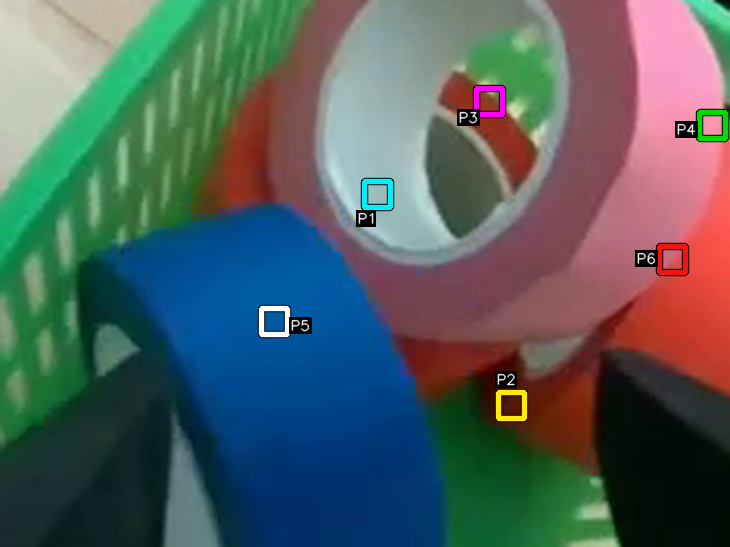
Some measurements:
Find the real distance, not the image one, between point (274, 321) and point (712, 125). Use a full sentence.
A string stretched from point (274, 321) to point (712, 125) would measure 0.060 meters.

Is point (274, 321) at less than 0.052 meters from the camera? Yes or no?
no

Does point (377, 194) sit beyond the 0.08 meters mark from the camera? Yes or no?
yes

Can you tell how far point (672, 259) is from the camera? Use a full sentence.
Measured from the camera, point (672, 259) is 0.126 meters away.

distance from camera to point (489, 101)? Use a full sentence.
In camera coordinates, point (489, 101) has a depth of 0.179 meters.

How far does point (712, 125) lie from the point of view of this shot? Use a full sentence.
The camera's distance to point (712, 125) comes out to 0.127 meters.

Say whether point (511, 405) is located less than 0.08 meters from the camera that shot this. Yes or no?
no

